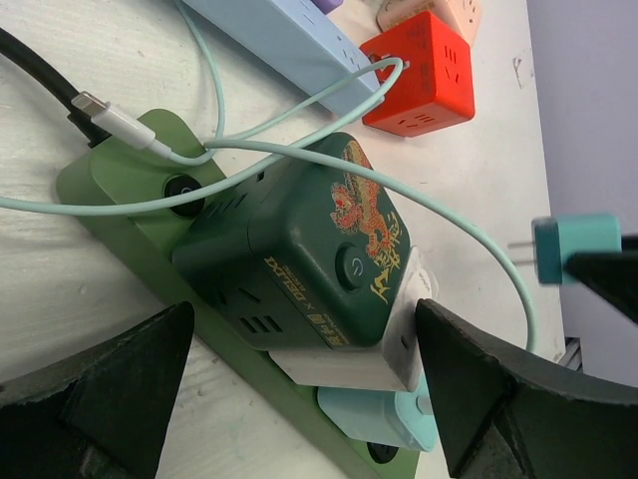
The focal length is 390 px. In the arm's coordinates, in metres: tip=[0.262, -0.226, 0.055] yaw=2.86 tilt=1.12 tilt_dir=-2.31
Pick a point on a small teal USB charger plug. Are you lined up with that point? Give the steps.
Small teal USB charger plug: at (572, 247)
Going straight down, the gripper lands at: (303, 307)
Error right in the image ≈ 0.172 m
Error up in the image ≈ 0.031 m
Image right, in the arm's axes = (cos(yaw), sin(yaw)) = (cos(2.86), sin(2.86)) = (-0.961, 0.278)
Image up, in the arm's axes = (-sin(yaw), cos(yaw)) = (-0.278, -0.961)
Move = error right × image right + error up × image up = 0.172 × (-0.961, 0.278) + 0.031 × (-0.278, -0.961) = (-0.174, 0.018) m
Target = tip + move = (0.262, -0.226) + (-0.174, 0.018) = (0.088, -0.208) m
Length of the move = √((-0.174)² + 0.018²) = 0.175 m
Lined up (within 0.02 m)? 0.175 ≥ 0.02, so no
